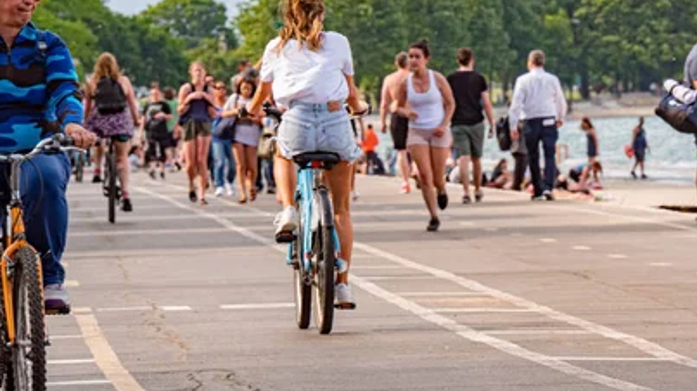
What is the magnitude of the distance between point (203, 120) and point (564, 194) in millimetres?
5183

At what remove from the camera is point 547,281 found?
15.8 m

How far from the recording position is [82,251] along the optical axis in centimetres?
2005

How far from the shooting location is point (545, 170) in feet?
96.3

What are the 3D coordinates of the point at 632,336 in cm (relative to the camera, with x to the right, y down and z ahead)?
(145, 72, 1180)

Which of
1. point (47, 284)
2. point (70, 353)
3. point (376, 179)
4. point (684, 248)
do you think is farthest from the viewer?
point (376, 179)

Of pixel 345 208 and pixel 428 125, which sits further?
pixel 428 125

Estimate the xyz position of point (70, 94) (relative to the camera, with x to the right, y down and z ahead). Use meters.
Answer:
(-1.06, -0.39, 8.78)

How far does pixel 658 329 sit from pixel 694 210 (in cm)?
1602

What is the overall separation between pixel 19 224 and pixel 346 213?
4569mm

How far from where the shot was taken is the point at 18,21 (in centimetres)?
880

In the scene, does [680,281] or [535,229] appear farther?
[535,229]

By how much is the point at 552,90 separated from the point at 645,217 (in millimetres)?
5043

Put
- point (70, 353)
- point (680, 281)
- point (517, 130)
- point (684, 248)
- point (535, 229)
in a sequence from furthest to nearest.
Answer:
point (517, 130) > point (535, 229) > point (684, 248) > point (680, 281) > point (70, 353)

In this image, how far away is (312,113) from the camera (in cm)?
1265

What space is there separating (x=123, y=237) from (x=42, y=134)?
13.6 meters

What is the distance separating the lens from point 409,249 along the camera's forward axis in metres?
19.4

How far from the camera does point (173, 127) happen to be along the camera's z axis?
62380 millimetres

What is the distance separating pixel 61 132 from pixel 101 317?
15.6 ft

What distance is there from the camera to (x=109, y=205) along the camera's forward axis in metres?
25.6

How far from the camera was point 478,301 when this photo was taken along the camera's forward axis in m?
14.1

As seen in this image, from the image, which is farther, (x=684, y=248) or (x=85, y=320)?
(x=684, y=248)

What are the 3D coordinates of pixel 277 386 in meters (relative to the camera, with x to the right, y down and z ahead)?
(-0.30, 0.81, 9.74)
